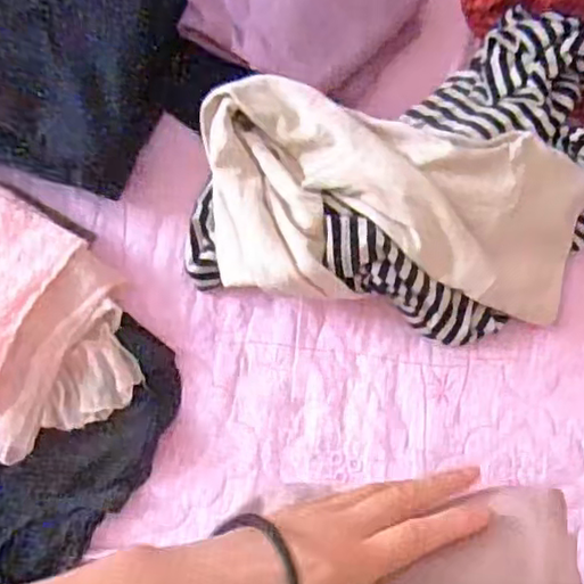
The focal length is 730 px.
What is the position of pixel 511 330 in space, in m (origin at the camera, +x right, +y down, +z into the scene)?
(0.242, 0.043, 0.781)

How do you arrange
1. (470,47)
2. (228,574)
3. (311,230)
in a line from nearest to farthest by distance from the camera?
(228,574) → (311,230) → (470,47)

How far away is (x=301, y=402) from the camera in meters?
0.796

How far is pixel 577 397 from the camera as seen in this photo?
75.8 cm

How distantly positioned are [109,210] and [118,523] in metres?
0.356

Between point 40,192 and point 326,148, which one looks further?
point 40,192

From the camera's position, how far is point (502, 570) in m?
0.336

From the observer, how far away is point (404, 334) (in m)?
0.800

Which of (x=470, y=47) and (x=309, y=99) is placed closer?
(x=309, y=99)

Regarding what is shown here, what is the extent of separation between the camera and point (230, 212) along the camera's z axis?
784mm

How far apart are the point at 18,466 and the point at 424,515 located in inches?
23.17

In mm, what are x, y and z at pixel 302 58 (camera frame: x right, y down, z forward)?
(14, -257, 844)

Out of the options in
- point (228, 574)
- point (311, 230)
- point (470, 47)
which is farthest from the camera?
point (470, 47)

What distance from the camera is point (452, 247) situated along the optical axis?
73.5 centimetres

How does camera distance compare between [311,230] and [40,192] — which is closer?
[311,230]

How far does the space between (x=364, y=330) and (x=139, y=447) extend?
276mm

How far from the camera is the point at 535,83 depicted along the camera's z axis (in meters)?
0.784

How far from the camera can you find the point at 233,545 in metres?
0.346

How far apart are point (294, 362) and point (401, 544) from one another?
0.474 m

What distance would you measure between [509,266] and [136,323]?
1.335 ft

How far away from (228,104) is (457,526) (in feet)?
1.816

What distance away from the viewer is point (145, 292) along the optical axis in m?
0.856

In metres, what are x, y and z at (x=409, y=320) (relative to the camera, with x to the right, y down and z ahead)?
(0.126, 0.031, 0.768)
